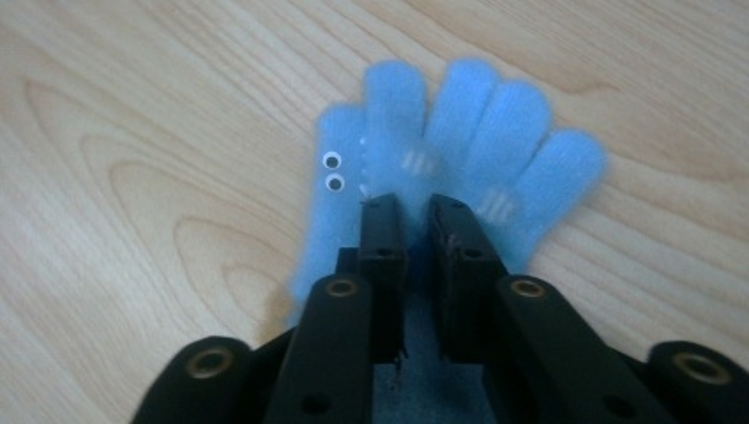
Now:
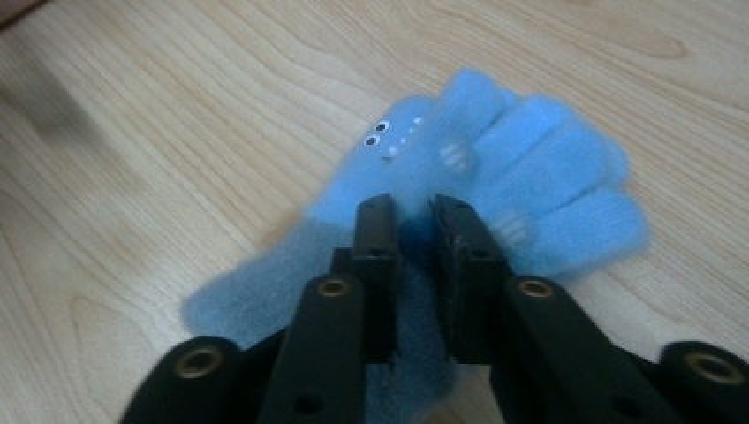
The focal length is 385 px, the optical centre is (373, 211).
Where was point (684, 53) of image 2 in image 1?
out of view
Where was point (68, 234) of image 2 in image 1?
out of view
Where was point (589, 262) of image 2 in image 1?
moved
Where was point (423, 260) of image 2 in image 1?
moved
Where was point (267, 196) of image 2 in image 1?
out of view
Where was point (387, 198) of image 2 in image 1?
moved
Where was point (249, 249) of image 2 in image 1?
out of view
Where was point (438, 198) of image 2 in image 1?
moved
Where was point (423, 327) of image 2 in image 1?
moved
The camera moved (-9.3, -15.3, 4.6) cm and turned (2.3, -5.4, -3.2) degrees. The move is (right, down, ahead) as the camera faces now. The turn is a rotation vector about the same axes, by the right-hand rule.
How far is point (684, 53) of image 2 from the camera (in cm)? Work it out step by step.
Match in image 1: out of view, so can't triangulate
Depth by eye ≈ 15.0 cm
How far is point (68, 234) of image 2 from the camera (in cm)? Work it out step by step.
Match in image 1: out of view, so can't triangulate
Depth by eye ≈ 13.8 cm
